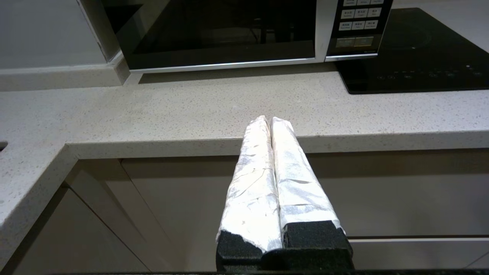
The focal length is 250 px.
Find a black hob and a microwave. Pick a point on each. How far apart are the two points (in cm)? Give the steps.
Black hob: pixel (428, 60), depth ≈ 48.7 cm
Microwave: pixel (180, 35), depth ≈ 45.6 cm
Offset across the image ≈ 48.0 cm
Depth offset = 48.7 − 45.6 = 3.1 cm
Total distance = √(offset across the image² + depth offset²) = √(48.0² + 3.1²) = 48.1 cm
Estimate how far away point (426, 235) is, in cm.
59.7
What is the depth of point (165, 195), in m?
0.516
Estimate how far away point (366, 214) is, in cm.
53.9
